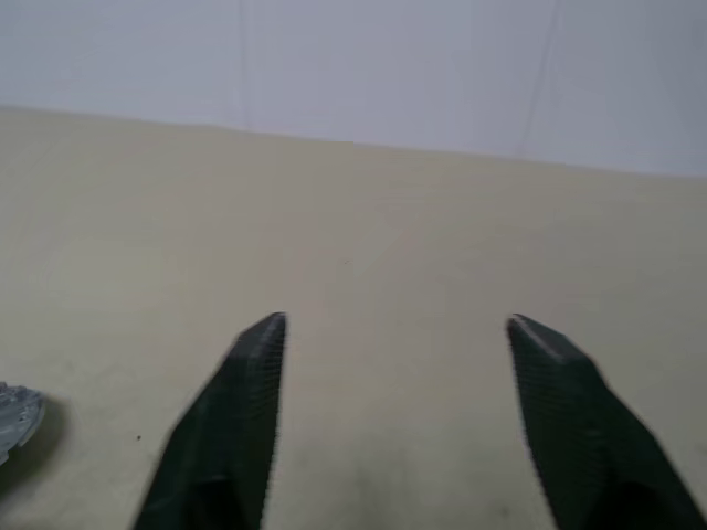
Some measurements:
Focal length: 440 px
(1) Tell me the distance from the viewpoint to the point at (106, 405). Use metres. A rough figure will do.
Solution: 0.19 m
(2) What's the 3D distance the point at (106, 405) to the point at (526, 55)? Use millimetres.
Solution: 573 mm
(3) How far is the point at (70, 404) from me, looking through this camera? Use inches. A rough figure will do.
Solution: 8 in
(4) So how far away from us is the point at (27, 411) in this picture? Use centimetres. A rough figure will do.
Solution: 17 cm
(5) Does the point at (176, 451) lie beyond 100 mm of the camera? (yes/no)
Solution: No
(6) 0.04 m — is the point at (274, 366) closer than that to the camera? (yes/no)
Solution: No
